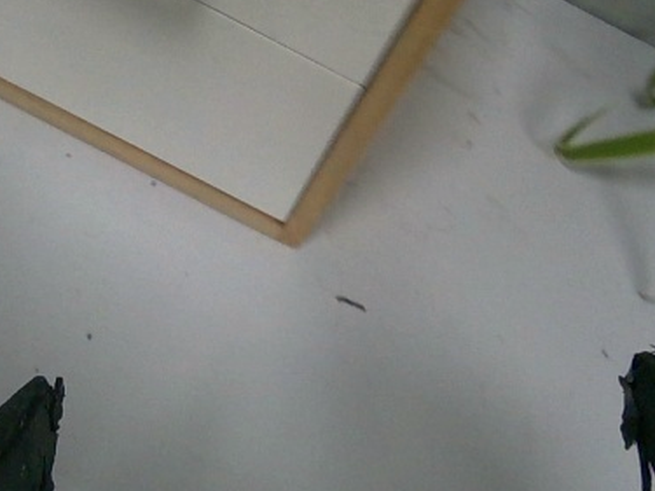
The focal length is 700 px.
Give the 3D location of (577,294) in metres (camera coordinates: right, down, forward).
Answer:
(0.143, 0.028, 0.418)

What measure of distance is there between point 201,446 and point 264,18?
178mm

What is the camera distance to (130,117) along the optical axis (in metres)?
0.323

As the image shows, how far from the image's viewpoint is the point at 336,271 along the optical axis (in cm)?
36.6

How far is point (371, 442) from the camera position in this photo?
0.325 metres

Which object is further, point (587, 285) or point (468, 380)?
point (587, 285)

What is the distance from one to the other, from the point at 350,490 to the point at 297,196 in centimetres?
13.4

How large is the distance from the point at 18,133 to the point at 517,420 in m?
0.291

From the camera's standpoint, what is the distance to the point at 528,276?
41.2 centimetres

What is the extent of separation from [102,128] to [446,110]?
22.8 cm

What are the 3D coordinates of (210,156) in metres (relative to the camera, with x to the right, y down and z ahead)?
(-0.056, -0.042, 0.325)

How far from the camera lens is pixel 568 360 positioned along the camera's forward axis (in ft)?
1.282

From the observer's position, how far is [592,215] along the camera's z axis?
0.457 metres

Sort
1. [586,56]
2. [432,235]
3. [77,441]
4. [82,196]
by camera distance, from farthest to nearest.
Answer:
[586,56] → [432,235] → [82,196] → [77,441]

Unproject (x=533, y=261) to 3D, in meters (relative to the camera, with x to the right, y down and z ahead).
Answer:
(0.119, 0.009, 0.420)

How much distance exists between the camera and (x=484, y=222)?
0.422 meters

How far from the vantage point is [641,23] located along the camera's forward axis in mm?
562

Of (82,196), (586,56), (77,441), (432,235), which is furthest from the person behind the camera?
(586,56)

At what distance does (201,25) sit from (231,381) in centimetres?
15.6

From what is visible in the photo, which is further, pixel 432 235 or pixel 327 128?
pixel 432 235

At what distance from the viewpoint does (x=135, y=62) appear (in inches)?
11.49

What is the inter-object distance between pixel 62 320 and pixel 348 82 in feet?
0.533

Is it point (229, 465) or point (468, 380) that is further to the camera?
point (468, 380)
